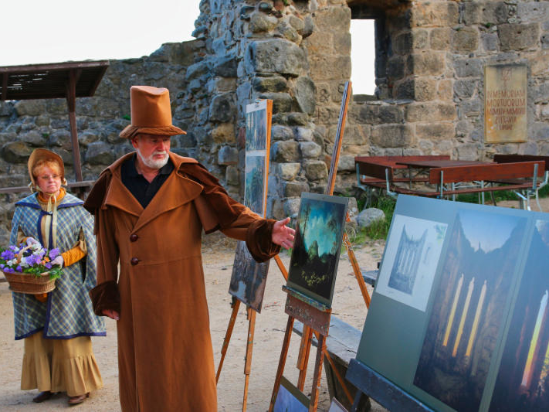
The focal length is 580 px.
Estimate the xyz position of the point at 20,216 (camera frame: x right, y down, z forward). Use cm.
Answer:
(-169, 7, 381)

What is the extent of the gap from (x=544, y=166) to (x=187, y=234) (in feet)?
21.0

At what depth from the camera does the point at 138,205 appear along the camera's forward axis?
273cm

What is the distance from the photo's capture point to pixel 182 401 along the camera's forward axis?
2722mm

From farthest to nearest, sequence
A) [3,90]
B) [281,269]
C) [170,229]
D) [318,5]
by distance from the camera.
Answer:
[318,5]
[3,90]
[281,269]
[170,229]

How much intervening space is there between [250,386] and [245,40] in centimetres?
514

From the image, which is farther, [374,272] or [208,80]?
[208,80]

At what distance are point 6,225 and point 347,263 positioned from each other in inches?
197

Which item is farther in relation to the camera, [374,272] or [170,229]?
[374,272]

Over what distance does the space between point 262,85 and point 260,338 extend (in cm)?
377

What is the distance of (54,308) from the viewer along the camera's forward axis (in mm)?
3661

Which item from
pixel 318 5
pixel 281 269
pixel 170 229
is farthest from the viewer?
pixel 318 5

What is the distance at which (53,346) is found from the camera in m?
3.72

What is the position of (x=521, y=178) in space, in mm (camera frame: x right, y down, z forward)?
(3290, -370, 7805)

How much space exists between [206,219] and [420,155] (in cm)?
667

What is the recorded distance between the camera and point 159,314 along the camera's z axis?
270cm

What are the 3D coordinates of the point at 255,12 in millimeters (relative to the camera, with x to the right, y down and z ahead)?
(-247, -2465, 7407)

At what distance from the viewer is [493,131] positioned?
930 centimetres

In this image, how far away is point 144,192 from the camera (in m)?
2.80

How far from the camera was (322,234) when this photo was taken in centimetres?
264

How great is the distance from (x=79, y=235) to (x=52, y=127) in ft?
18.4

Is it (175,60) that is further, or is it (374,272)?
(175,60)

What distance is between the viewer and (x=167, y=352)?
8.83 feet
